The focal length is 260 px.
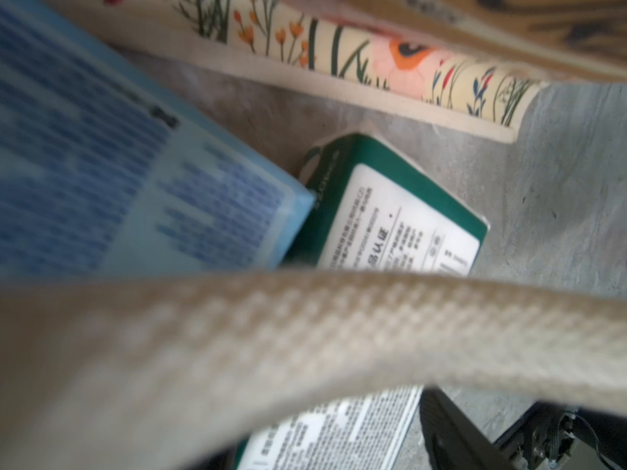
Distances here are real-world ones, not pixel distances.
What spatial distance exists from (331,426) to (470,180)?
6.99 inches

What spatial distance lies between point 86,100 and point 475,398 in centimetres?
32.8

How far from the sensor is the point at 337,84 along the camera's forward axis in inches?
5.47

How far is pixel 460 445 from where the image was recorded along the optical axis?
0.063m

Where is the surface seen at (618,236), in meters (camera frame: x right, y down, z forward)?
(0.392, 0.001, 0.314)

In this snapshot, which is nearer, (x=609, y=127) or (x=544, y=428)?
(x=609, y=127)

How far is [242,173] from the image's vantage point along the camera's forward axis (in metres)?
0.079

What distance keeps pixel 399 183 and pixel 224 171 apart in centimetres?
6.0

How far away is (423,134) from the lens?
0.549ft

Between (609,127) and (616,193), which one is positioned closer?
(609,127)

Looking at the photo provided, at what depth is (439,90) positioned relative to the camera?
164 mm

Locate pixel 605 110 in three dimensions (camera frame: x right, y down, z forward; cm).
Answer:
(29.4, -11.7, 24.9)

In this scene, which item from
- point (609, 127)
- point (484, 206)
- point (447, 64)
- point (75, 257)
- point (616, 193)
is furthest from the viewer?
point (616, 193)

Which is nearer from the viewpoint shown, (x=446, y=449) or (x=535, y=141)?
(x=446, y=449)

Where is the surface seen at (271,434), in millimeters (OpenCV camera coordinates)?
(-15, 68, 96)

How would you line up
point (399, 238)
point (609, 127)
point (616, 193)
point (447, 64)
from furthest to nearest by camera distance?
point (616, 193) > point (609, 127) > point (447, 64) > point (399, 238)

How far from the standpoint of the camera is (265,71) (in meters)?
0.125

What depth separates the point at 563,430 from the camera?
30.7 cm

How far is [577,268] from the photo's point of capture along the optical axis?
28.5 centimetres

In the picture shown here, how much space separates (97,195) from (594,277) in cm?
47.4

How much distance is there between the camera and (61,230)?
0.217ft

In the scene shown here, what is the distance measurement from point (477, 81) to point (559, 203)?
163 millimetres

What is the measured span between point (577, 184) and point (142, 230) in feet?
1.198
